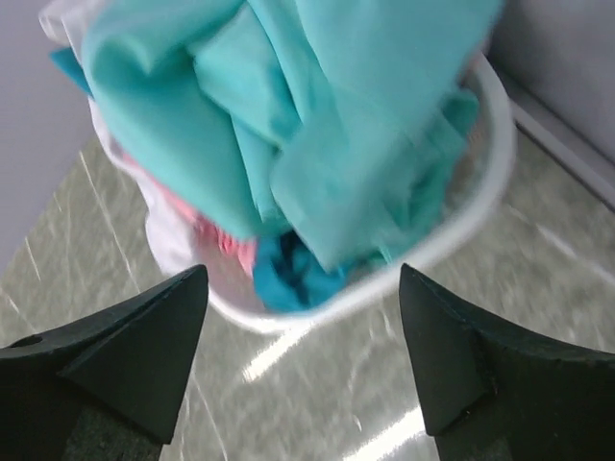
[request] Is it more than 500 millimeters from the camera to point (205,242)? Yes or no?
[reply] No.
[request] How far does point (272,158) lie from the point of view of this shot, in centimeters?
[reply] 21.3 centimeters.
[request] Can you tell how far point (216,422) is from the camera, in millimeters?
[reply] 388 millimeters.
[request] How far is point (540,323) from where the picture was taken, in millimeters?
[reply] 277 millimeters.
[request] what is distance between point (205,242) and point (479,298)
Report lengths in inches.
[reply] 8.4 inches.
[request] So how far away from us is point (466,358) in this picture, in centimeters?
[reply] 8.1 centimeters.
